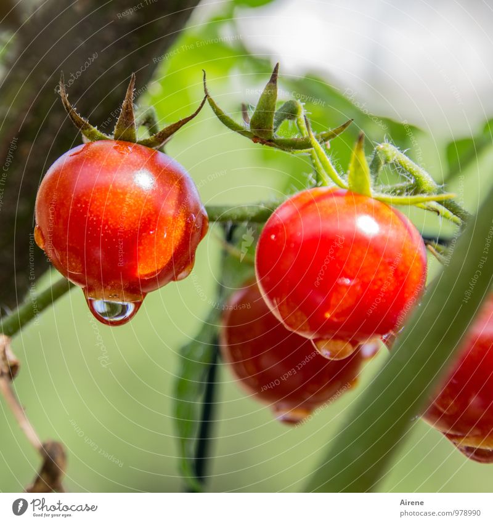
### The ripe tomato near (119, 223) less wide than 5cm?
Yes.

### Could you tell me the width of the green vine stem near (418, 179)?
I'd say 0.3cm.

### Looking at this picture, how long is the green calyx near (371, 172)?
Probably 2.6cm.

